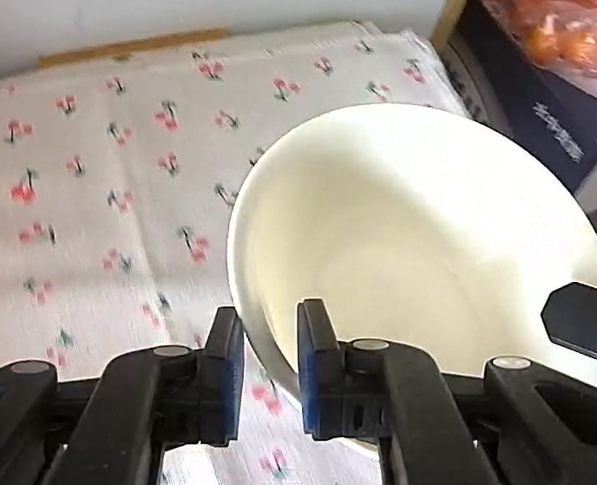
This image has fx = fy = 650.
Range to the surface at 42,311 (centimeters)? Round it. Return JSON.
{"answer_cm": 26}
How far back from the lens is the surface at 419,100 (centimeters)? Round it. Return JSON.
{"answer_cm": 37}
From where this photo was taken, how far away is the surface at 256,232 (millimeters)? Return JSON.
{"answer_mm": 167}
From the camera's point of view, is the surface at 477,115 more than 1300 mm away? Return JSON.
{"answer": false}
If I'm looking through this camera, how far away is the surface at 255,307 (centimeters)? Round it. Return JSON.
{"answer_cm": 15}
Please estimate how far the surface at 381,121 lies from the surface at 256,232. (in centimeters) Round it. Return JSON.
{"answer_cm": 5}
